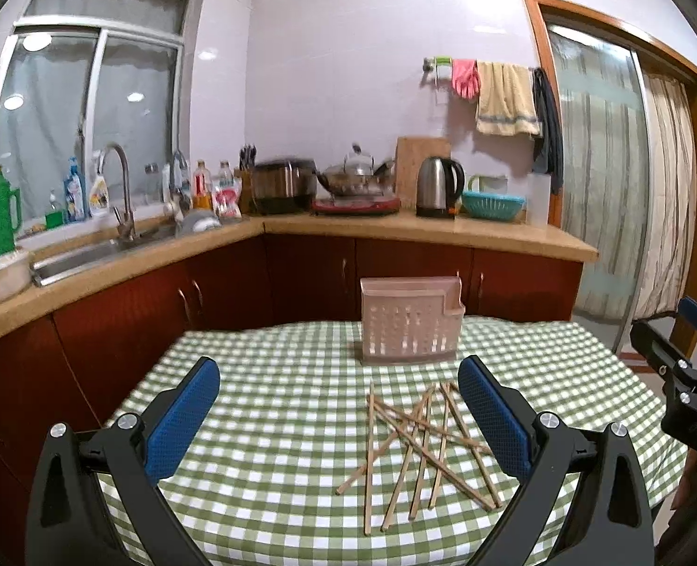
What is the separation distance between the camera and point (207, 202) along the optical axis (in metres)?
1.148

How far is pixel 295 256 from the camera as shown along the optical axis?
1012mm

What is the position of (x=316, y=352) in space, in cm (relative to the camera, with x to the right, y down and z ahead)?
(-6.2, 13.7, 55.5)

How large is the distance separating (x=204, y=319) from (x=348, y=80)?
1326 millimetres

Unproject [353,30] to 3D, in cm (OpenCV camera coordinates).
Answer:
(4.3, -136.2, 111.7)

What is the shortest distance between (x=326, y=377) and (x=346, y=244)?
528 millimetres

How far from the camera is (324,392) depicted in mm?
444

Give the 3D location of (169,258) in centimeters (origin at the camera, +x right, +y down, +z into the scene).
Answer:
(-45.8, -6.1, 63.8)

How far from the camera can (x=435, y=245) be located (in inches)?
32.21

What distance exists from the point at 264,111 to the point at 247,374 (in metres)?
1.581

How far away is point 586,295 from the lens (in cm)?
132.5

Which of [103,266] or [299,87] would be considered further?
[299,87]

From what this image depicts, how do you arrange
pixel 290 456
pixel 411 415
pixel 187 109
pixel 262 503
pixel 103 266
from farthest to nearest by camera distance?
1. pixel 187 109
2. pixel 103 266
3. pixel 411 415
4. pixel 290 456
5. pixel 262 503

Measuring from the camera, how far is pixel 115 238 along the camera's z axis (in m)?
0.878

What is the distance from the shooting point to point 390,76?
1.162 m

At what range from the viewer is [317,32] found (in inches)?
46.43

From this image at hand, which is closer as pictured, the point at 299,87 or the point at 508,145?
the point at 508,145

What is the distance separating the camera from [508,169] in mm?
1116

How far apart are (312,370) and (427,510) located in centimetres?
32.2

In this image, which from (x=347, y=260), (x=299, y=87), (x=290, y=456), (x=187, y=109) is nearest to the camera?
(x=290, y=456)

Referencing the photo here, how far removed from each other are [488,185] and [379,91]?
72.4 centimetres

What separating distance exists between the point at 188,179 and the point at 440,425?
133.7cm

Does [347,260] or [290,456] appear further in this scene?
[347,260]
